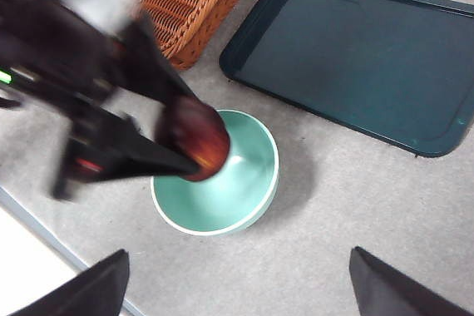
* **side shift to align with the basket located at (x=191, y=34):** Left by 2.0 inches
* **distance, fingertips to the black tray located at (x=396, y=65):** 12.5 inches
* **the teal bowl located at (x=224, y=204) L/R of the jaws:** Left
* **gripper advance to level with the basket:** 12.6 inches
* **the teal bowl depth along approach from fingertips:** 8.8 inches
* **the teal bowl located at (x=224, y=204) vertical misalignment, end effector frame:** Down by 3.6 inches
